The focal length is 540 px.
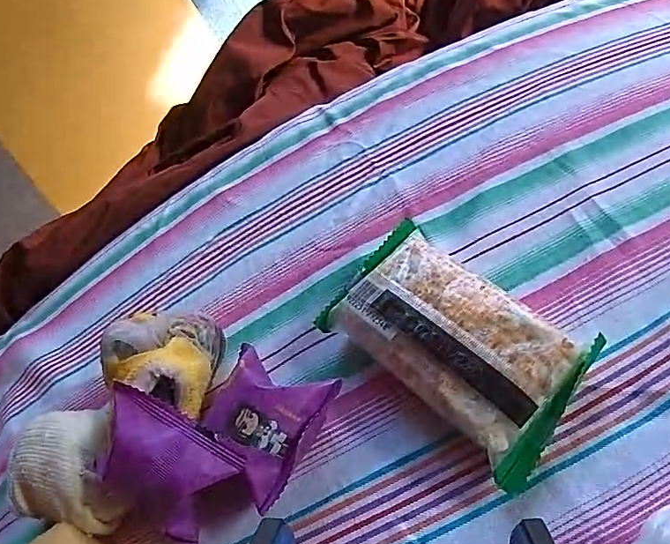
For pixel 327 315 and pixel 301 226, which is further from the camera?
pixel 301 226

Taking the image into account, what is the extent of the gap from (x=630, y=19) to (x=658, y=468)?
1.005 ft

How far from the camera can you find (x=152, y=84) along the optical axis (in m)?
0.79

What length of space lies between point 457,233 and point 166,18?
0.70 metres

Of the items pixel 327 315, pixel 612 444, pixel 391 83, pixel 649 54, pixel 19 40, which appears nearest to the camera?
pixel 612 444

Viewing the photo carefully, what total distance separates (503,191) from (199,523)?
0.666 feet

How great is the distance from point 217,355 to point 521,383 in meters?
0.14

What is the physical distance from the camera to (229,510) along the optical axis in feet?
0.67

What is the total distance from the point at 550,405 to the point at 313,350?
0.11 metres

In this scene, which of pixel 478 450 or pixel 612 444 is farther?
pixel 478 450

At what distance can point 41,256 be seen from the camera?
0.39 m

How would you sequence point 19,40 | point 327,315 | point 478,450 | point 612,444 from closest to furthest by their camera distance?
point 612,444, point 478,450, point 327,315, point 19,40

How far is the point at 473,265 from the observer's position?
0.23 meters

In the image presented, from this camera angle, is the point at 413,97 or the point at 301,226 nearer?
the point at 301,226

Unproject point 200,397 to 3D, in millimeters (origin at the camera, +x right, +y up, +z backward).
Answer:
(-57, -50, -218)

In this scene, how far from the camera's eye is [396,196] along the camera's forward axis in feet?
0.91

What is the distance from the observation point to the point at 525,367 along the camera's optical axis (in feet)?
0.55

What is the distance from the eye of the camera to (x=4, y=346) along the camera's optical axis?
37.1cm

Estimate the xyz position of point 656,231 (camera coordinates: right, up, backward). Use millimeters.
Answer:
(133, 23, -200)

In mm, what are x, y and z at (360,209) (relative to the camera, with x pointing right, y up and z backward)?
(13, 33, -282)

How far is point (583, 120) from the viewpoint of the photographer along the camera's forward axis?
10.18 inches

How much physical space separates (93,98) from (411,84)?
640 mm

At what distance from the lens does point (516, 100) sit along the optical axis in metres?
0.29
